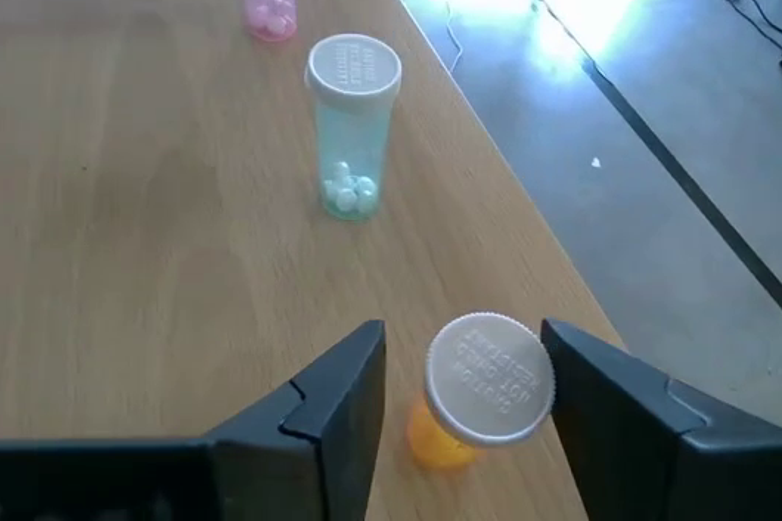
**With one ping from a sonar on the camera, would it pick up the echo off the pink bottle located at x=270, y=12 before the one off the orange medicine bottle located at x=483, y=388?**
no

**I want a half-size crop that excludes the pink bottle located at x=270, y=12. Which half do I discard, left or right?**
left

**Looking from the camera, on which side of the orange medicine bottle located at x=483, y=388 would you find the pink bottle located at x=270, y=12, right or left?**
left

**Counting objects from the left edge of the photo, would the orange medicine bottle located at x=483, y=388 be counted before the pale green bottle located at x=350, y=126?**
no

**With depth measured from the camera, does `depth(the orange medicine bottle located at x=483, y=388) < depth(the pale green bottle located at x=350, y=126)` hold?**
yes

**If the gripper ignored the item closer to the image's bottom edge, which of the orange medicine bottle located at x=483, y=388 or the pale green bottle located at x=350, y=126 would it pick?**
the pale green bottle

